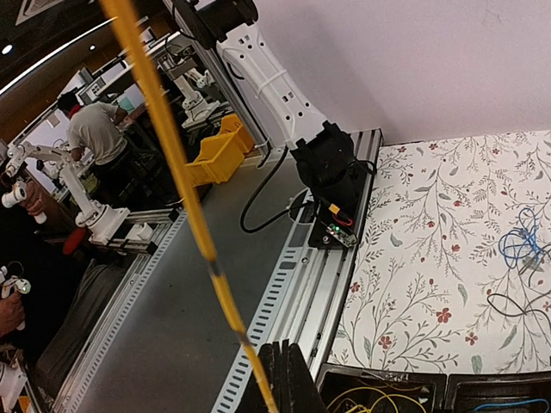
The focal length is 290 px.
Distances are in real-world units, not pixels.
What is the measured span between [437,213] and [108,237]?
0.91 m

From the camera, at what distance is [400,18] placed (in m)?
0.42

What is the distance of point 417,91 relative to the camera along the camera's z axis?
1.685ft

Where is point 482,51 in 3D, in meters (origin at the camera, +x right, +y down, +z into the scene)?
(0.373, -0.278, 0.390)

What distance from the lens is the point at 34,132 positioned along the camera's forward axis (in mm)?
2282

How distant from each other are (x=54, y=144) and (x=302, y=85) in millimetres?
3067

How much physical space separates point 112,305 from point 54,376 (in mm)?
290

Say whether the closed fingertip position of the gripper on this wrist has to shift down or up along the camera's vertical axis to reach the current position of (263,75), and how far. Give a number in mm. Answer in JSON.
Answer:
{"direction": "up", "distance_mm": 228}

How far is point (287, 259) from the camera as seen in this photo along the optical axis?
0.48 m

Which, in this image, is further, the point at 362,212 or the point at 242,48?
the point at 362,212

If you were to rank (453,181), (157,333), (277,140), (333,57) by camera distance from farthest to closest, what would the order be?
(277,140)
(333,57)
(157,333)
(453,181)

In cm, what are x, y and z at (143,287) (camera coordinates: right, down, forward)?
(-30.5, 19.0, 60.9)

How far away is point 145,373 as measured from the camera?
42.4cm

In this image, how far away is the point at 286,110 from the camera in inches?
15.20

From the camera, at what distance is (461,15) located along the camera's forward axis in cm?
36.4

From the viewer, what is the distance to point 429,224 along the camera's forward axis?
39.0 centimetres

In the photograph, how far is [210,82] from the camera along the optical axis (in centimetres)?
114.6

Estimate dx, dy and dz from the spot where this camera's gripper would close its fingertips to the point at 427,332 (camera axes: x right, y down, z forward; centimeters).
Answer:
(17.4, 9.6, 19.5)

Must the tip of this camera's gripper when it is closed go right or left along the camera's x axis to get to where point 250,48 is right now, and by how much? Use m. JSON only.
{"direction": "left", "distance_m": 0.038}

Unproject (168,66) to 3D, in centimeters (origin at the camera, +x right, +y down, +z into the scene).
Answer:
(-31.7, -40.4, 75.6)

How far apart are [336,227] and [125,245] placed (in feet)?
1.98

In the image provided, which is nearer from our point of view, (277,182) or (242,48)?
(242,48)

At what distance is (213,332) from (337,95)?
1.730 ft

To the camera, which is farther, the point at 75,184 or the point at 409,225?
the point at 75,184

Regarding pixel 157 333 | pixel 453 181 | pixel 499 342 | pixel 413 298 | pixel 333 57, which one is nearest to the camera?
pixel 499 342

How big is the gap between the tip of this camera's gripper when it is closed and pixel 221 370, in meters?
0.35

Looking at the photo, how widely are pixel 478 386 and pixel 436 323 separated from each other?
0.406 feet
